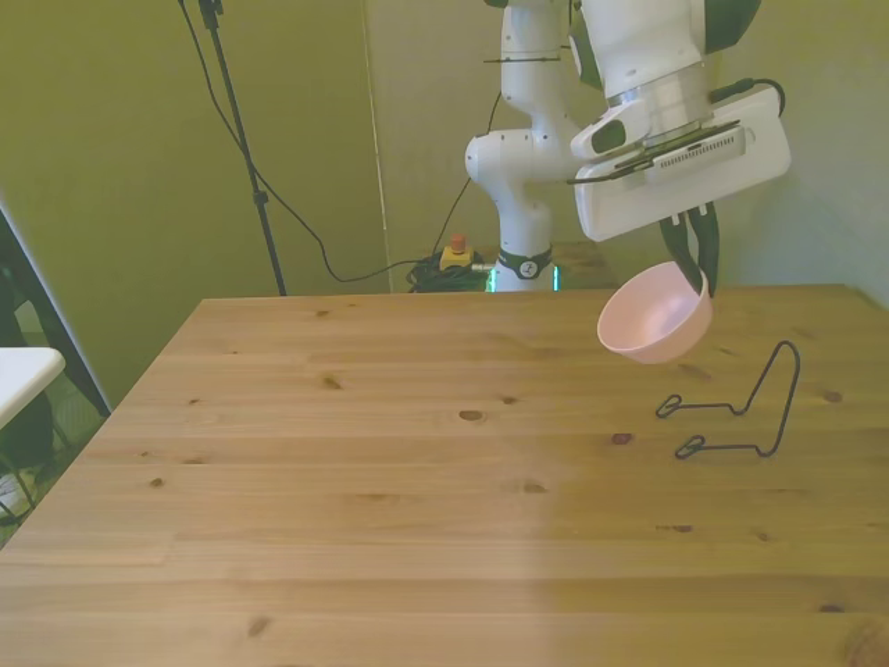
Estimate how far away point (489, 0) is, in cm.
86.6
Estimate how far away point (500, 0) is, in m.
0.86
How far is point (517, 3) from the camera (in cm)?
87.2
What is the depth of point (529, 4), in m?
0.88
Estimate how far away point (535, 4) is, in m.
0.88
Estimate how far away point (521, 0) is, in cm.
86.4
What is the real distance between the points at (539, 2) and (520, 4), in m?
0.03
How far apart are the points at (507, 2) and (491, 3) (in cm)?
2.7
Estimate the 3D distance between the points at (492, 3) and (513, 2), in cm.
3.3
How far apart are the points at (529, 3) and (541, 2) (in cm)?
1.7
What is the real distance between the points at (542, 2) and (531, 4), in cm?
1.8
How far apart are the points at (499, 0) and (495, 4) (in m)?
0.01
